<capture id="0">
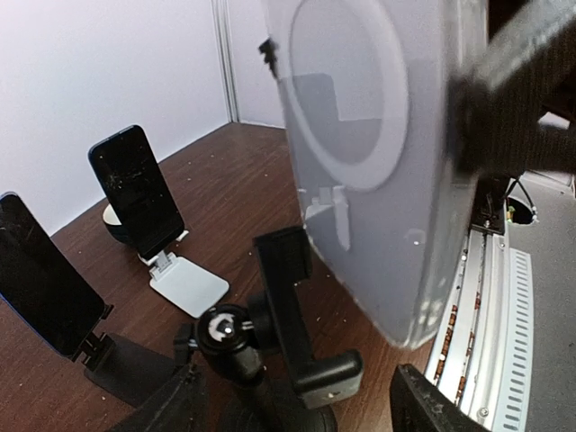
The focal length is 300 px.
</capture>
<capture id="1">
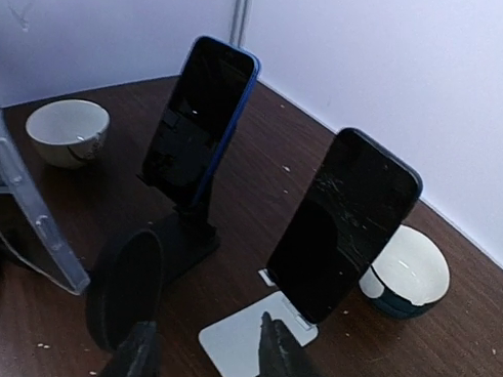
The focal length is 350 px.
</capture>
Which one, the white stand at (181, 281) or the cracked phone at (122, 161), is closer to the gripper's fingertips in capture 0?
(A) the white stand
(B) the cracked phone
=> B
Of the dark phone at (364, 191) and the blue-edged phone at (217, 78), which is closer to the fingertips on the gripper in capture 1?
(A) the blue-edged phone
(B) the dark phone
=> B
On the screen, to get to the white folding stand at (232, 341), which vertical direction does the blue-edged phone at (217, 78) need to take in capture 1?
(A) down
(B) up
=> A
